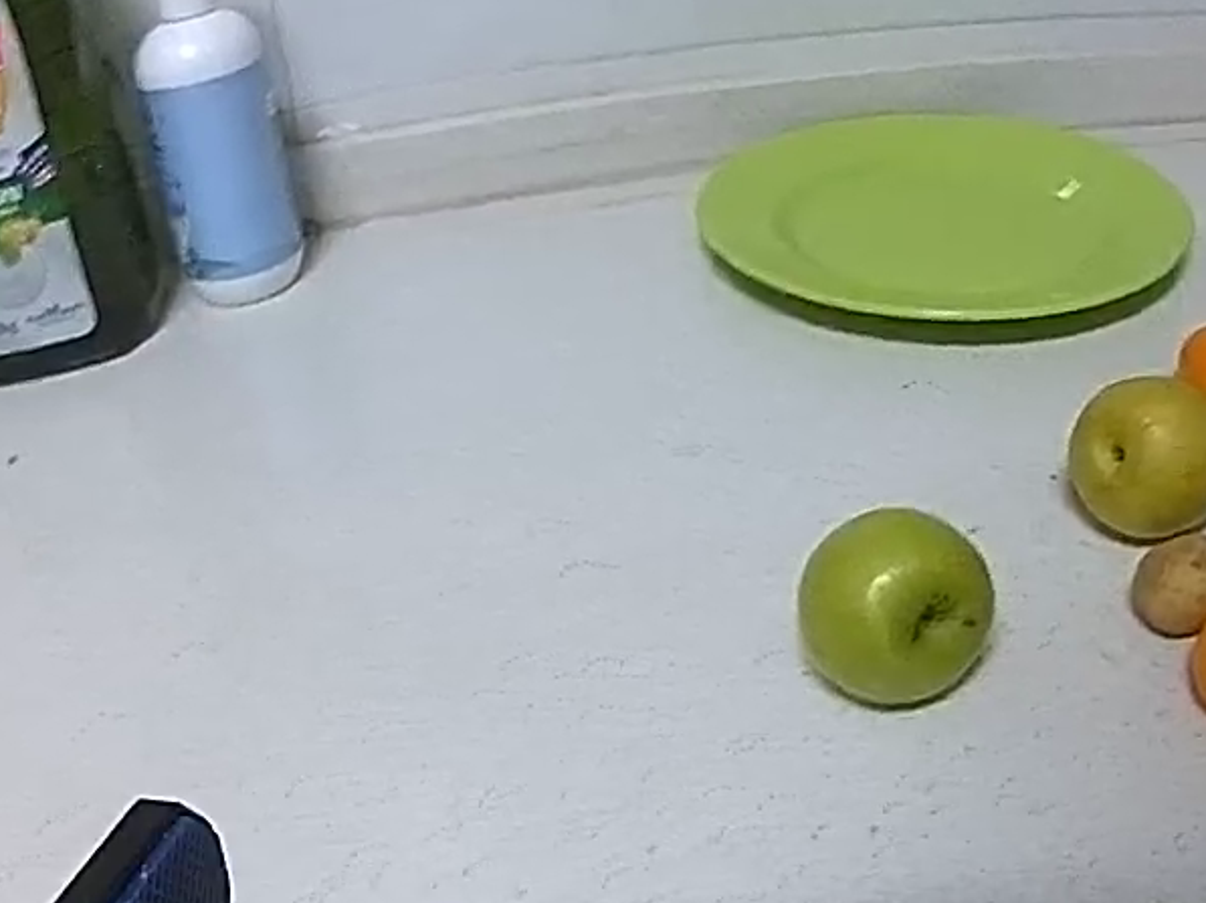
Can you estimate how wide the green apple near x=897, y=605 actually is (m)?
0.050 m
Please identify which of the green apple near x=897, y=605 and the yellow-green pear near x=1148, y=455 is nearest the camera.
the green apple
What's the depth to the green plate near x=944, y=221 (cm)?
56.7 cm
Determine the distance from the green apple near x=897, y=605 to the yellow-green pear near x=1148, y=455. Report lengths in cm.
10.1 cm
